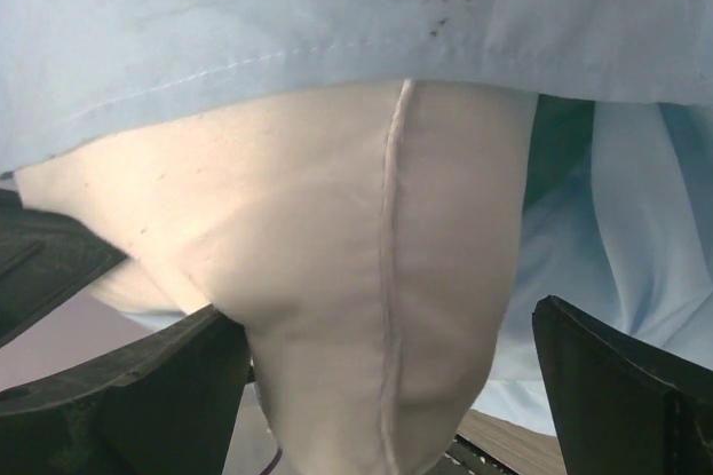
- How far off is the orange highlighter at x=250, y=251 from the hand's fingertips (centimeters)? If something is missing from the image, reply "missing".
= missing
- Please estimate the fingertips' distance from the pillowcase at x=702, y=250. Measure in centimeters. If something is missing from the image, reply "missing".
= 15.7
